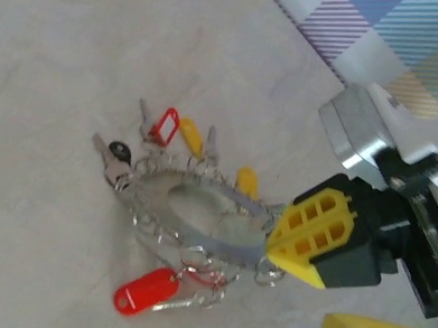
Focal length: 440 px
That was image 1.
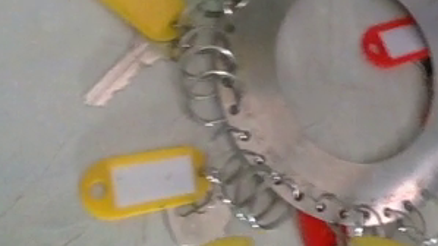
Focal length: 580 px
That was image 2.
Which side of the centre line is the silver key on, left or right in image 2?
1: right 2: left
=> 2
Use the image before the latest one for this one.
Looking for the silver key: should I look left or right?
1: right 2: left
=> 2
